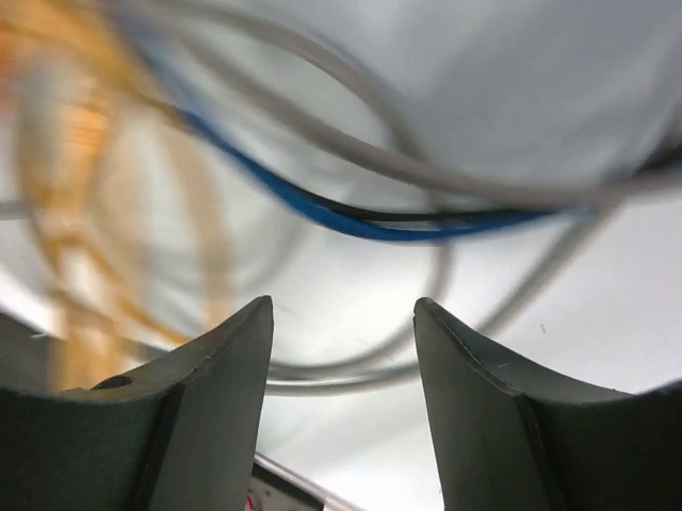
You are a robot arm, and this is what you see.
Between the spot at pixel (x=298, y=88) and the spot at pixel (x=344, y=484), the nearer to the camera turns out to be the spot at pixel (x=298, y=88).
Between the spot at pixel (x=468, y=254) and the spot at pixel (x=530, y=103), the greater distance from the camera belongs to the spot at pixel (x=468, y=254).
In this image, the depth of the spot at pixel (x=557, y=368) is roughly 19.3 cm.
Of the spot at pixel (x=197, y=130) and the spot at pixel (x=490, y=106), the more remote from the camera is the spot at pixel (x=197, y=130).
